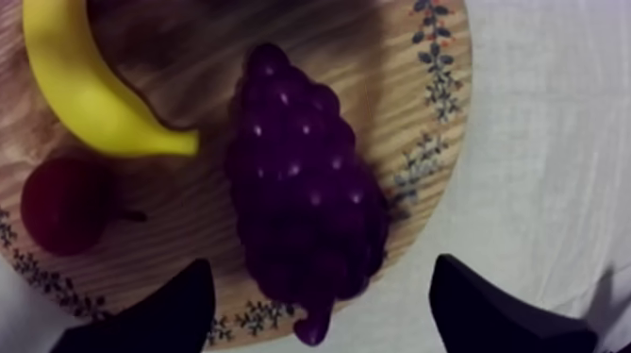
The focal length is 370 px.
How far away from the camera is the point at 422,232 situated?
0.736 feet

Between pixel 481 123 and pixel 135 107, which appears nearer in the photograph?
pixel 135 107

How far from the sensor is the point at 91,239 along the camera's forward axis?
15.9 centimetres

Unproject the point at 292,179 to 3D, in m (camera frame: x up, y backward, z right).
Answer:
(-0.001, -0.149, -0.009)

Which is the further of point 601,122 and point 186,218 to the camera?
point 601,122

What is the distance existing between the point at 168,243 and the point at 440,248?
0.172 metres

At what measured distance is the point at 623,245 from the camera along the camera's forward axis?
285 millimetres

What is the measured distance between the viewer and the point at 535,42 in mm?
204

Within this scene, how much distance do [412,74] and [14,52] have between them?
0.753 ft

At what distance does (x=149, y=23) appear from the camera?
16.2 centimetres

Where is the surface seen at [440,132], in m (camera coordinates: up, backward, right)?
(0.024, -0.193, 0.069)

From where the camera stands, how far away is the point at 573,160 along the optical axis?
234 millimetres

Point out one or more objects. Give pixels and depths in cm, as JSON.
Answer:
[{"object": "wooden board", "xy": [434, 141], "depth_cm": 19.4}, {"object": "banana", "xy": [83, 92], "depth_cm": 14.0}]

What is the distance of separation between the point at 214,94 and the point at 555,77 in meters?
0.228

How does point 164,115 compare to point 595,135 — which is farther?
point 595,135

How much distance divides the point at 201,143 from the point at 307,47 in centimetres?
7.4

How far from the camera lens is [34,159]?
0.563ft

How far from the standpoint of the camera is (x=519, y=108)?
213 mm
